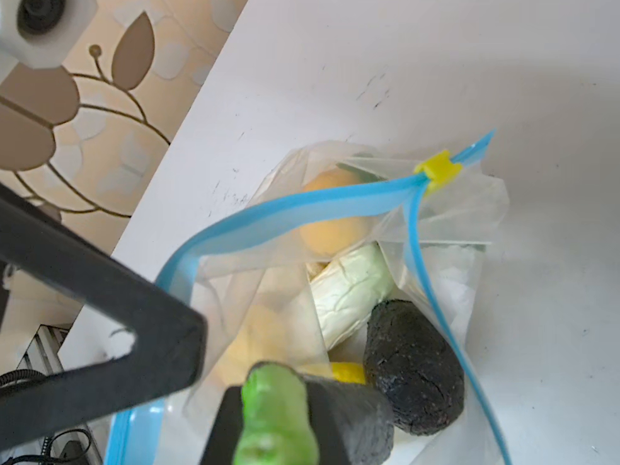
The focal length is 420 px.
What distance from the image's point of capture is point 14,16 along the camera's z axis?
0.339 feet

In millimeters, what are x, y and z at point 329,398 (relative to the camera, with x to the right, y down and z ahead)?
(5, 44, 132)

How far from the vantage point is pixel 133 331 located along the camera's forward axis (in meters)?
0.097

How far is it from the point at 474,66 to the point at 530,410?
0.785 ft

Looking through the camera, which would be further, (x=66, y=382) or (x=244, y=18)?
(x=244, y=18)

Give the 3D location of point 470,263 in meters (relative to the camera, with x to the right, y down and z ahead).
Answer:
(0.108, 0.017, 0.306)

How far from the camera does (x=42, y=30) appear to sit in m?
0.117

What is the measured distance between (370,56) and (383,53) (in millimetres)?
15

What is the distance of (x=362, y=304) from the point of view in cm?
30.9

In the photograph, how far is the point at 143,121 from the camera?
2.081 ft

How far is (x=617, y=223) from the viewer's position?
26.9 cm

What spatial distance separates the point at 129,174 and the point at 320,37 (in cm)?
36.9

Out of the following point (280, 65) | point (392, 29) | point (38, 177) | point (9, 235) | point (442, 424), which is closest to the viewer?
point (9, 235)

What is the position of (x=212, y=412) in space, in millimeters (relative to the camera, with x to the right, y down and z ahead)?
(-26, 43, 117)

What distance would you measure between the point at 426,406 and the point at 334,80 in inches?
12.07

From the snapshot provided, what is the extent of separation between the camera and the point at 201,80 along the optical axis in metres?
0.679

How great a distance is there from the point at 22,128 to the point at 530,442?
0.614 m

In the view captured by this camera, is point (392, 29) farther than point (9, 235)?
Yes

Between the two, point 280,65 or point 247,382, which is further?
point 280,65

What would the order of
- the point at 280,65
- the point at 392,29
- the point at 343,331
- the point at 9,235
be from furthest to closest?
1. the point at 280,65
2. the point at 392,29
3. the point at 343,331
4. the point at 9,235

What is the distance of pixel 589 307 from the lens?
266 millimetres

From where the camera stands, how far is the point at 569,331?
26.8 cm

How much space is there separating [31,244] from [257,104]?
44.5 centimetres
